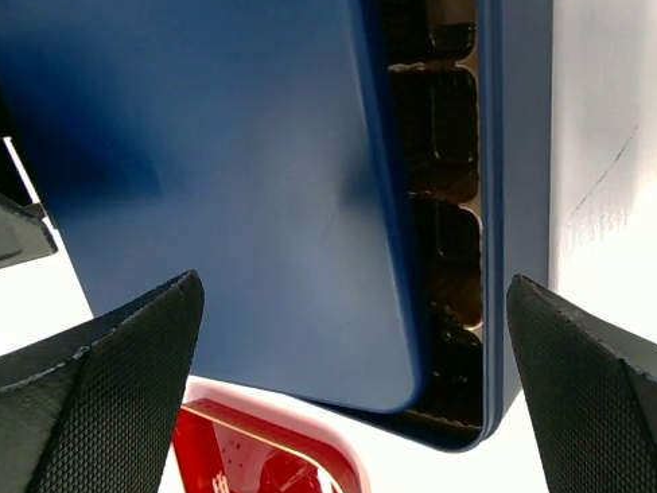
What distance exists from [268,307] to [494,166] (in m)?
0.10

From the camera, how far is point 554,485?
11.3 cm

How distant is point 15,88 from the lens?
0.765 ft

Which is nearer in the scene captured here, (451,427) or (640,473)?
(640,473)

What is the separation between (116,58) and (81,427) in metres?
0.15

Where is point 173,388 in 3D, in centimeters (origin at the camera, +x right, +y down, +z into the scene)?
(-3.7, 3.4, 12.9)

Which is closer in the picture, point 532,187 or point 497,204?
point 497,204

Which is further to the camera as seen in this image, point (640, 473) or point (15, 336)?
point (15, 336)

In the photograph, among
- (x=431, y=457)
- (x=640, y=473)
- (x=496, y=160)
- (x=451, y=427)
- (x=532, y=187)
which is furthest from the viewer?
(x=431, y=457)

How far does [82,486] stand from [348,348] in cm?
11.0

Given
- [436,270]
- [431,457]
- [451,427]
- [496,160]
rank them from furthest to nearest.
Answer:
[431,457] > [436,270] > [451,427] > [496,160]

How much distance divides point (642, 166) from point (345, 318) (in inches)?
4.49

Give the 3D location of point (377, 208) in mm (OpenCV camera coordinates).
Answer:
(15, -12, 161)

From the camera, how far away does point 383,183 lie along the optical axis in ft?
0.52

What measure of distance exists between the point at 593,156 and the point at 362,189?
0.282ft

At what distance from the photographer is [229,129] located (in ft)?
0.58

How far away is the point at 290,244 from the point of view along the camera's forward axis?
183 mm

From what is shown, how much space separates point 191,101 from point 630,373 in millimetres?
156

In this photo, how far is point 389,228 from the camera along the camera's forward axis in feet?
0.53

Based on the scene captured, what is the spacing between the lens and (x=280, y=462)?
0.36m

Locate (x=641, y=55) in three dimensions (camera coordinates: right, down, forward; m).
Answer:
(0.101, -0.062, 0.161)

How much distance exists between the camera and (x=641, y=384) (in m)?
0.08

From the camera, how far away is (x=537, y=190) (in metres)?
0.18
